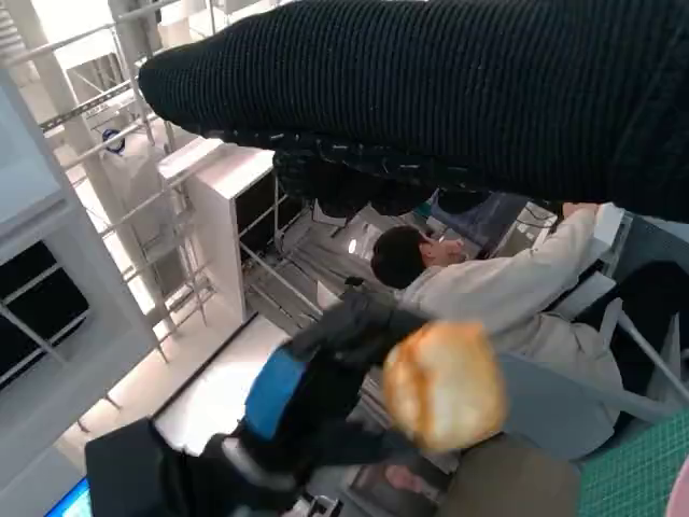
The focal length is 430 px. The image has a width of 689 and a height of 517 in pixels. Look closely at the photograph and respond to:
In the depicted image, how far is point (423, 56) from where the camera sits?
0.07m

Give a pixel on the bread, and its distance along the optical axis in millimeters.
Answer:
(447, 382), 191 millimeters

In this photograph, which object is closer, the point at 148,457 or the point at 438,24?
the point at 438,24

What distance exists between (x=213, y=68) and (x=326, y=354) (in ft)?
0.61

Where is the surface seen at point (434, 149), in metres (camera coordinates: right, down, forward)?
(0.016, -0.019, 0.078)

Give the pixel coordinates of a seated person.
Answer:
(486, 291)

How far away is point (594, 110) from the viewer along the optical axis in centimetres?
6.7

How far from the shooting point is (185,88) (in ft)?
0.29

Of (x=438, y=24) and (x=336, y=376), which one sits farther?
(x=336, y=376)

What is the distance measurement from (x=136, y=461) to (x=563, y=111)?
241 millimetres

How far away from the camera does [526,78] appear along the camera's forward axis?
0.07 m

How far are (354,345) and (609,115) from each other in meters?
0.20

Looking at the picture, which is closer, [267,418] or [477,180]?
[477,180]

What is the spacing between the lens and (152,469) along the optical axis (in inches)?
8.47

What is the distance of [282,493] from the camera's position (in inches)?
9.85

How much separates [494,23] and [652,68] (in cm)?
2.4

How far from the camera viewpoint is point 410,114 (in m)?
0.08

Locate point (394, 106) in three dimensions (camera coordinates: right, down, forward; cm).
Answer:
(0.9, -2.7, 7.6)

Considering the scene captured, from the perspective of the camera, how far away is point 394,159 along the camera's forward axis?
8.2 centimetres
